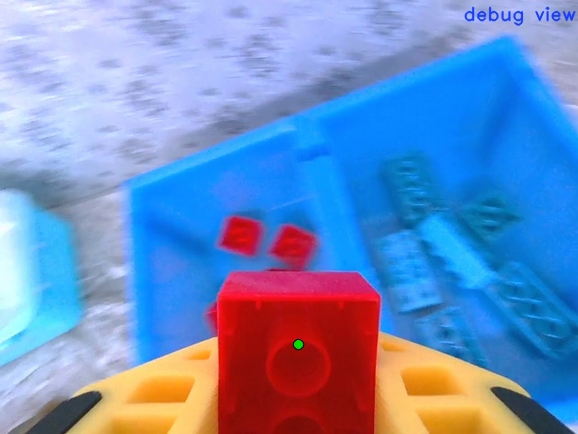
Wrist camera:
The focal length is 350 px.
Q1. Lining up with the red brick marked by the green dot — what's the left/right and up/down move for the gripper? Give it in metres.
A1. 0.000 m right and 0.023 m up

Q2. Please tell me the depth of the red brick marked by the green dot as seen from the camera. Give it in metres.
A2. around 0.065 m

